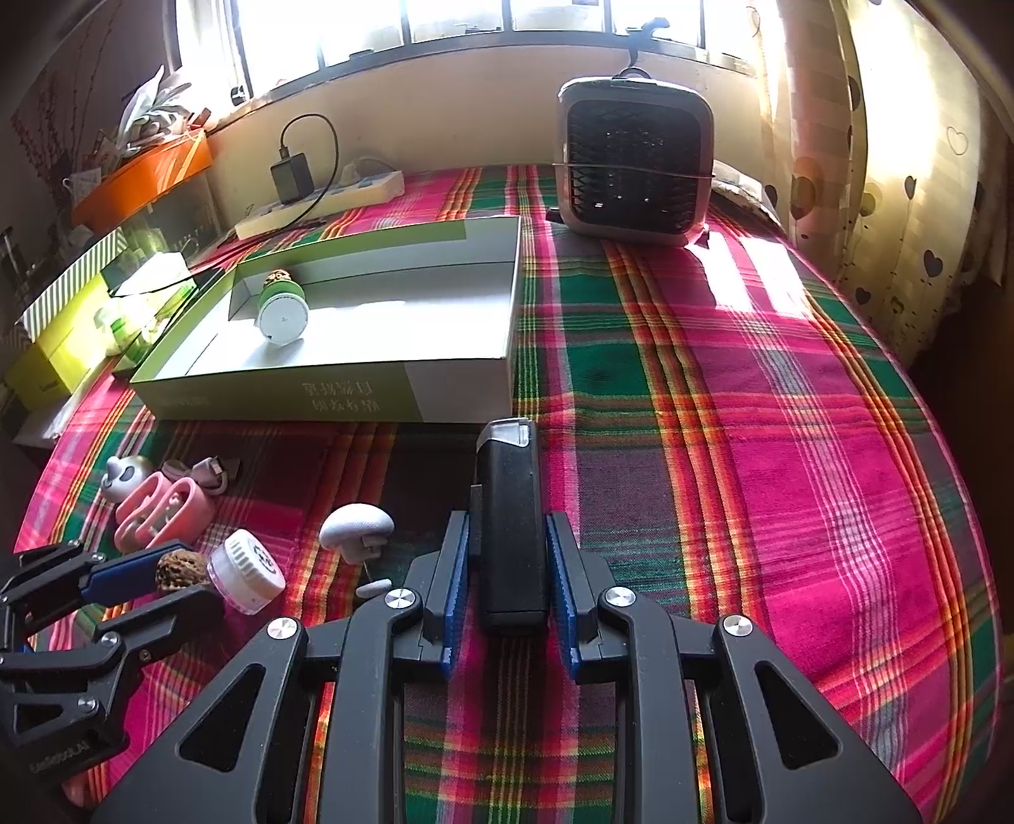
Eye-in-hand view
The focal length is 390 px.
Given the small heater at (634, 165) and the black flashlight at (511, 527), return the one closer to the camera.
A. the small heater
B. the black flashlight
B

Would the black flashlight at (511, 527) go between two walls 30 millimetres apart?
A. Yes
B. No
A

